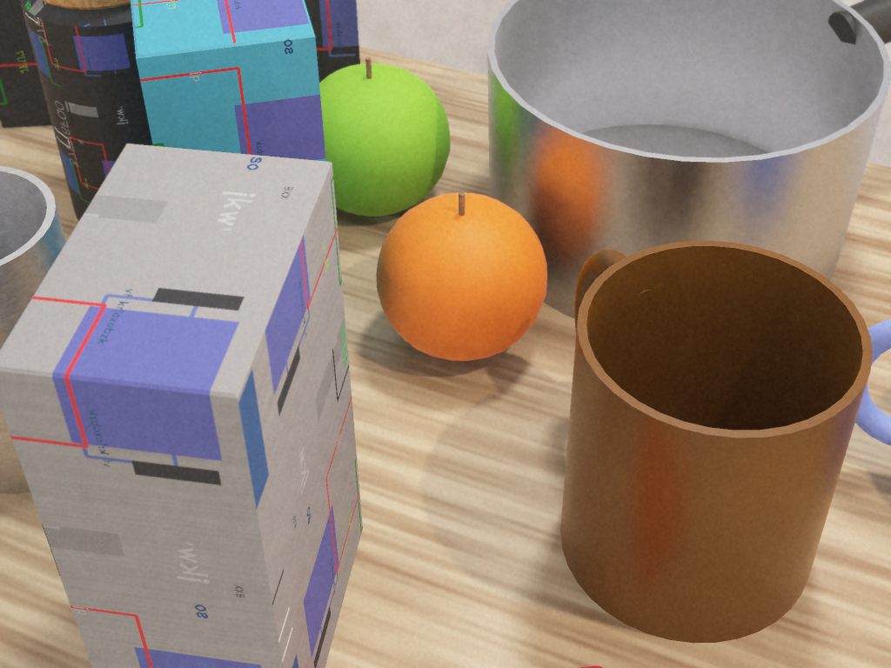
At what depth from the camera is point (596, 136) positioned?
0.661m

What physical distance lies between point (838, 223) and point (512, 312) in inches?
5.88

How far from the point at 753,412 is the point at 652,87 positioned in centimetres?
23.5

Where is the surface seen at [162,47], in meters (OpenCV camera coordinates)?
(-0.092, -0.093, 0.416)

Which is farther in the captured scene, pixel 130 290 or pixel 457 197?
pixel 457 197

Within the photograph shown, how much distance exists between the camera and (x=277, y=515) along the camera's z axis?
13.64 inches

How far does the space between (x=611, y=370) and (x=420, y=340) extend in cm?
9.1

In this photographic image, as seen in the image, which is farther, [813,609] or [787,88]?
[787,88]

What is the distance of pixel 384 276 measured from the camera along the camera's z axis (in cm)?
51.9

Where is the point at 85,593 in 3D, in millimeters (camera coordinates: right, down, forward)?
(-102, 74, 364)

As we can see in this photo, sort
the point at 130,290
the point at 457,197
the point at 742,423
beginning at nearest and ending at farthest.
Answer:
the point at 130,290, the point at 742,423, the point at 457,197

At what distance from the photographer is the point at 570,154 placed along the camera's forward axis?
0.507m

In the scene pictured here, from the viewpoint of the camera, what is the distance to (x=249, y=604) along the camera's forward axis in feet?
1.161

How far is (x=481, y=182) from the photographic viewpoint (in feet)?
2.099

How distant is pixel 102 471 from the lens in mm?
325

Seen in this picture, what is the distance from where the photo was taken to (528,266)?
51.2 centimetres

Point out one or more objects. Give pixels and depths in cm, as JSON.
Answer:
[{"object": "mug", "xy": [693, 490], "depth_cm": 39.0}]

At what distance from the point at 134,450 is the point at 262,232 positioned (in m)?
0.067
